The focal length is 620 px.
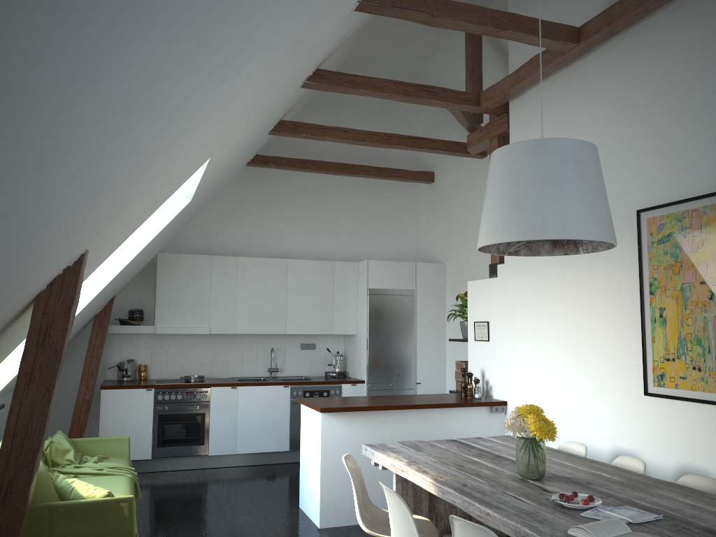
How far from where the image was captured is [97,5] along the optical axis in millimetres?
960

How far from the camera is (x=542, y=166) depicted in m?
2.98

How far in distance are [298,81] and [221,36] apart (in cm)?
308

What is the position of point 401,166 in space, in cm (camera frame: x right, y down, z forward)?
(61, -143, 864)

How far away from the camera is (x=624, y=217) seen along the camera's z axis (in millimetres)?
4156

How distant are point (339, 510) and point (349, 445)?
492 millimetres

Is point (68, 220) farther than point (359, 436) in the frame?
No

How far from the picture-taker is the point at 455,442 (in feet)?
13.4

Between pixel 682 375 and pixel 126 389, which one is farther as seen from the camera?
pixel 126 389

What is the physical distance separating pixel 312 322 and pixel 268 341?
2.21 feet

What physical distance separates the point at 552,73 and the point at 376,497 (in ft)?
12.0

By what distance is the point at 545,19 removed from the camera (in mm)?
5063

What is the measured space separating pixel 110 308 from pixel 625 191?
517cm

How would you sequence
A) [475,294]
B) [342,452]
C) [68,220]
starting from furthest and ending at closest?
[475,294] > [342,452] > [68,220]

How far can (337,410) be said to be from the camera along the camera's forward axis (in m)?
4.83

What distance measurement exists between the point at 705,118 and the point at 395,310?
449 cm

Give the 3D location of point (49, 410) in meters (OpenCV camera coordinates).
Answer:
(-1.28, 0.59, 2.58)

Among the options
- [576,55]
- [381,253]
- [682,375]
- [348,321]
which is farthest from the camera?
[381,253]

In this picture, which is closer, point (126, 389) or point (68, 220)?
point (68, 220)

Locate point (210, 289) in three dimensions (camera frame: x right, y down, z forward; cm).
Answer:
(-170, 24, 717)

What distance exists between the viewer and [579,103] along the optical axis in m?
4.63

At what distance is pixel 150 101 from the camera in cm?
166

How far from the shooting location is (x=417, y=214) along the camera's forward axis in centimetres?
866
